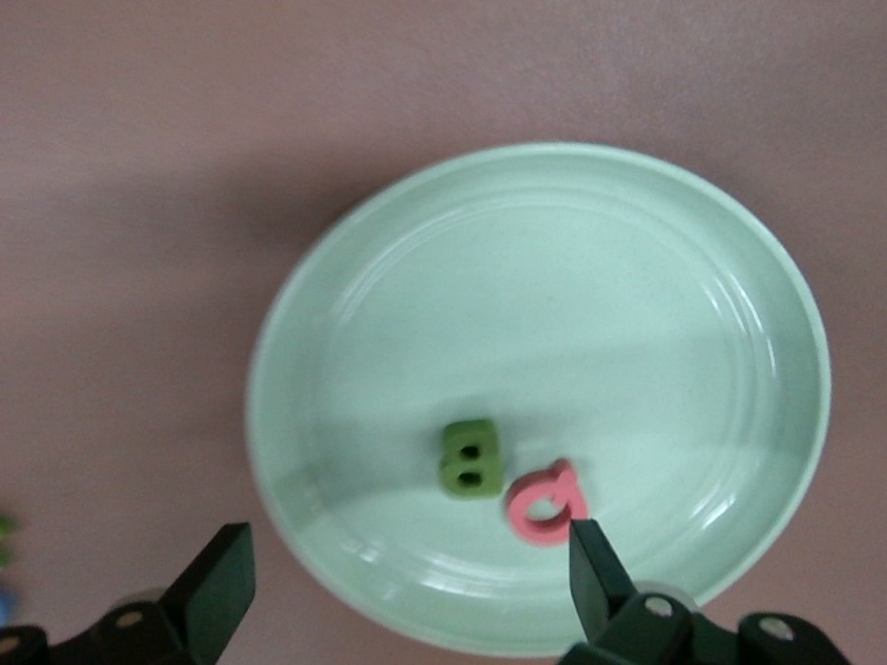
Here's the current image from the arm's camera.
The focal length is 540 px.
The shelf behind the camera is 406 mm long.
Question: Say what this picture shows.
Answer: A pale green plate holding a green letter B and a pink letter-shaped piece sits on a pinkish-brown surface, with two black gripper jaws at the bottom edge.

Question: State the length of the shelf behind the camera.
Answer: 406 mm

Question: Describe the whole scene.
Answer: A round, pale green plate rests on a plain pinkish-brown surface, with a green letter B and a pink letter-shaped piece lying on it. Two black gripper jaws reach in from the bottom of the view. Small blurry bits of green and blue show at the lower left edge.

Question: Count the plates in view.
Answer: One plate.

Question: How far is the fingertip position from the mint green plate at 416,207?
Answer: approx. 10.1 cm

